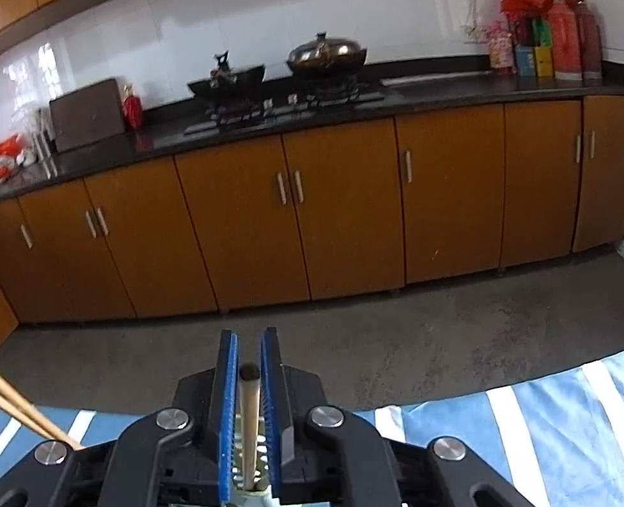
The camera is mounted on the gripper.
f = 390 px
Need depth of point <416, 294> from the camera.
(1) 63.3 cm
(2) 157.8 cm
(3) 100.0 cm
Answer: (2) 157.8 cm
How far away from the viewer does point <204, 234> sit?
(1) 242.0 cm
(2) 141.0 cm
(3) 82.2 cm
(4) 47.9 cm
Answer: (2) 141.0 cm
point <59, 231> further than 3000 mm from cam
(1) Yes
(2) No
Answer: (2) No
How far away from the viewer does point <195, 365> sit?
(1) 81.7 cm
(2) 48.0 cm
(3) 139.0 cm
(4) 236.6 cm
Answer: (3) 139.0 cm
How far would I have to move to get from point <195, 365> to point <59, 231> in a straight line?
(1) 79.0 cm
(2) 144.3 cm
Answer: (1) 79.0 cm
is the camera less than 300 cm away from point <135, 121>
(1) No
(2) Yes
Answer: (2) Yes
